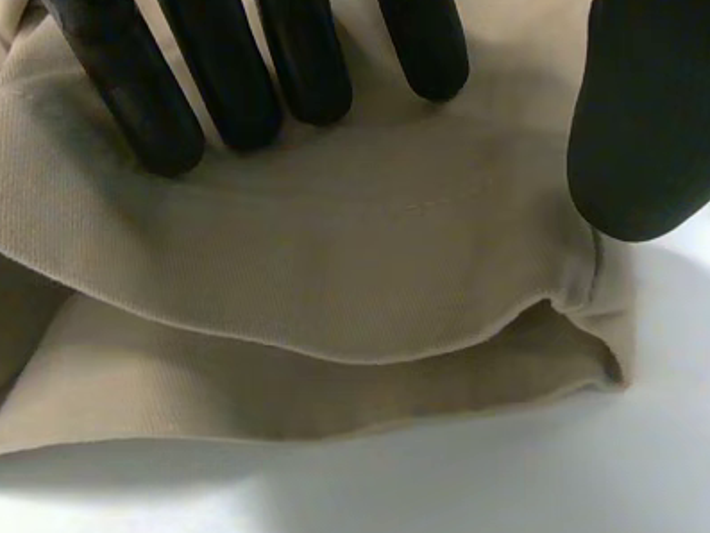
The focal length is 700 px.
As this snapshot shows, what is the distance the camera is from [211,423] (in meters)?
0.150

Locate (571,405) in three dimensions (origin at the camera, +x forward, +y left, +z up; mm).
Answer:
(147, -45, -29)

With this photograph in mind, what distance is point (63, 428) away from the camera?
151mm

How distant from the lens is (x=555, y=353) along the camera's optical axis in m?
0.151

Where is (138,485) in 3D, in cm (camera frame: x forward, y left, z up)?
(15.7, 4.7, -4.7)

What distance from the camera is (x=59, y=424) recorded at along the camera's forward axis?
152mm

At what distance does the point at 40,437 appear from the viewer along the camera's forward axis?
0.153 m

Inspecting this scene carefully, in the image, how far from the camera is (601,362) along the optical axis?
0.149 meters

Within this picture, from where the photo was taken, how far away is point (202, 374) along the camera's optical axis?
0.155 m

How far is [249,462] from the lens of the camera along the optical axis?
6.10 inches

